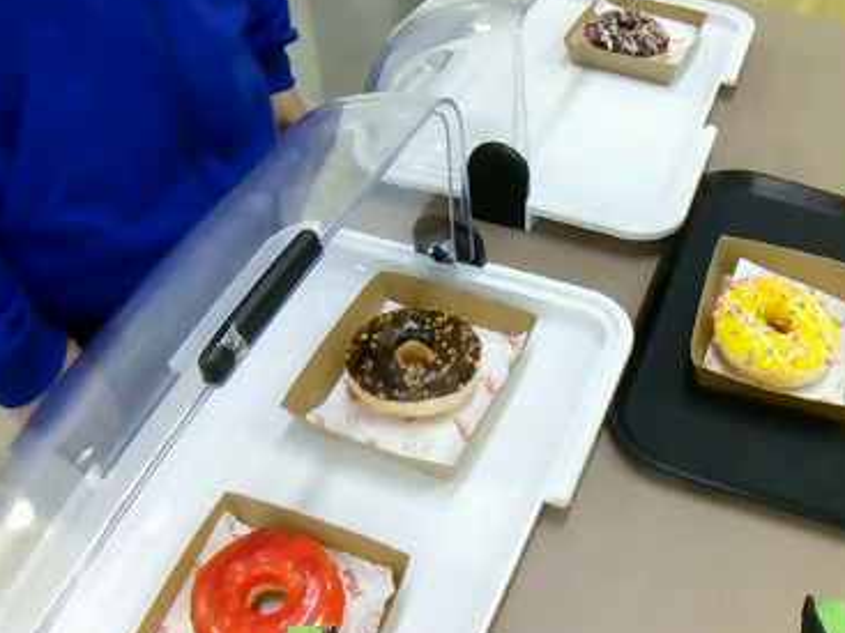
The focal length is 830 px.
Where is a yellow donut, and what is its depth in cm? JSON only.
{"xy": [777, 334], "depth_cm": 57.3}
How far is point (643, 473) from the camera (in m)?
0.545
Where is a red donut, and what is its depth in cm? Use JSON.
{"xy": [270, 562], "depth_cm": 46.3}
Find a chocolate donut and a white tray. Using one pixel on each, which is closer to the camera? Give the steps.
Chocolate donut: pixel (413, 357), depth ≈ 57.2 cm
White tray: pixel (459, 528), depth ≈ 51.7 cm
Compare the depths: 51.7 < 57.2
Closer: white tray
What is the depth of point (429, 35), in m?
0.662
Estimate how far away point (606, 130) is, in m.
0.779
